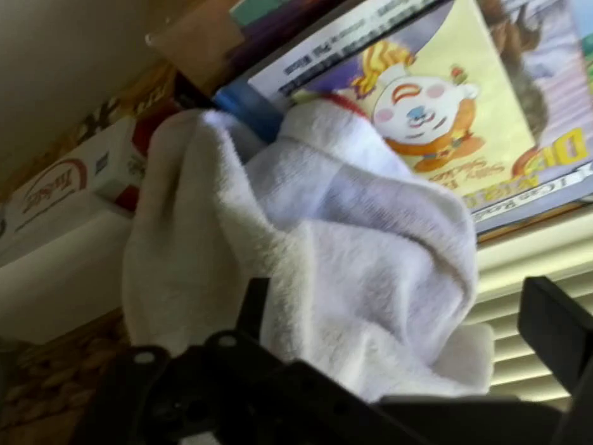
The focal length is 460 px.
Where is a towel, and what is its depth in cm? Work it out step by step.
Position in the image: (306, 211)
Opposite edges: (138, 202), (476, 280)
Size in the image = √((476 - 138)² + (280 - 202)²) = 347 px
True size ≈ 17.7 cm
Depth = focal length × true size / size in the image = 460 × 17.7 / 347 = 23.5 cm
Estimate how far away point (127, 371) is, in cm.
10.2
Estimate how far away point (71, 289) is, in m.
0.332
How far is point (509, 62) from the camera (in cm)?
24.7
